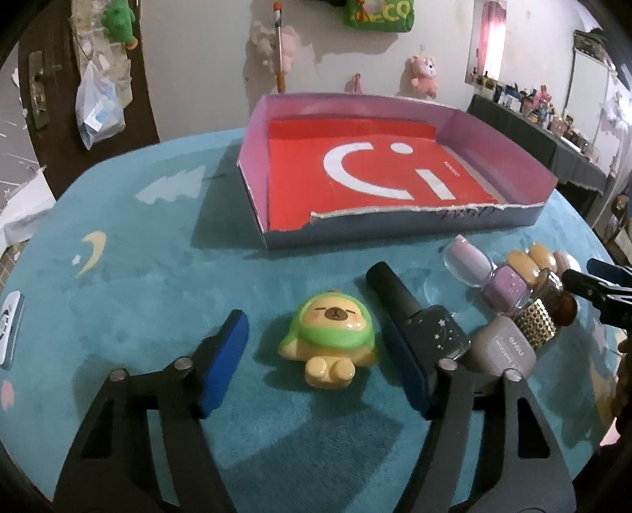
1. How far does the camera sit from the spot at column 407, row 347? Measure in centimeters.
8.2 cm.
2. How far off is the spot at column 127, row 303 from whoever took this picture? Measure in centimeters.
13.7 cm.
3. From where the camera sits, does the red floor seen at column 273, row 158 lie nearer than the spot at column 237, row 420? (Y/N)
N.
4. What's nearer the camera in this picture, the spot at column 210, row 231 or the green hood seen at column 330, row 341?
The green hood seen at column 330, row 341.
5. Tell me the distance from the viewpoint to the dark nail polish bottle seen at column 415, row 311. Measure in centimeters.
12.1 cm.
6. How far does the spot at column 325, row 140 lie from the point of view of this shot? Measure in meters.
0.306 m.
